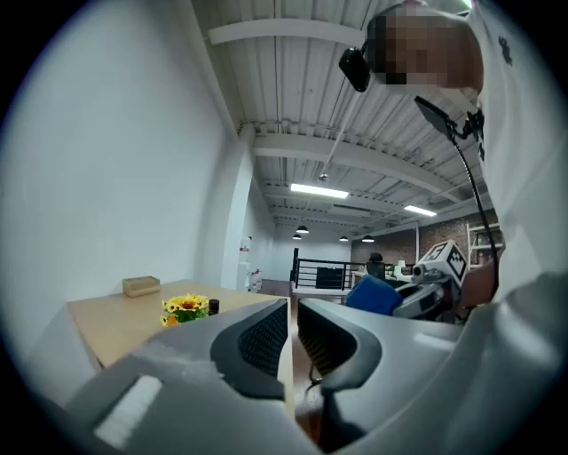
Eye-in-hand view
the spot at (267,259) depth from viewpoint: 4.53 metres
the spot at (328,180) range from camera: 3.06 metres
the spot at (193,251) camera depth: 1.17 metres
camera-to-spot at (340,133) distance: 1.34 metres
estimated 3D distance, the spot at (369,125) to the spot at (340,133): 0.64 metres
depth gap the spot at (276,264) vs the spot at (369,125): 3.11 metres
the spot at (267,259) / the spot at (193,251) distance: 3.47 metres
